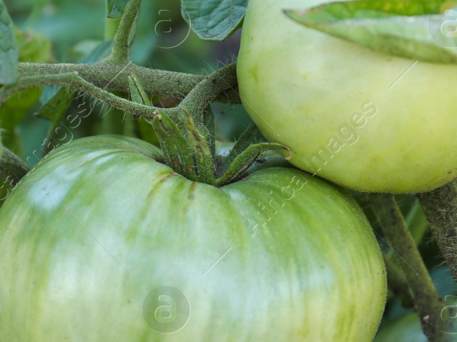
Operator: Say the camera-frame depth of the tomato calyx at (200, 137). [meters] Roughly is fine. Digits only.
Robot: 0.27
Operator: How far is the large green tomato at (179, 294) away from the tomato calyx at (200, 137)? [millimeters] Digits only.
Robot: 42
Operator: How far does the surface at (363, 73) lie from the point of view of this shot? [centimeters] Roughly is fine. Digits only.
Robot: 25
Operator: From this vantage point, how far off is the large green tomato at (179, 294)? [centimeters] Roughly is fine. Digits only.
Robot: 25
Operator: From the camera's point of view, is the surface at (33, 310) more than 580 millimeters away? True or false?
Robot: false
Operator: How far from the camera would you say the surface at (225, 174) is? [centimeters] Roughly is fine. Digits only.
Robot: 28
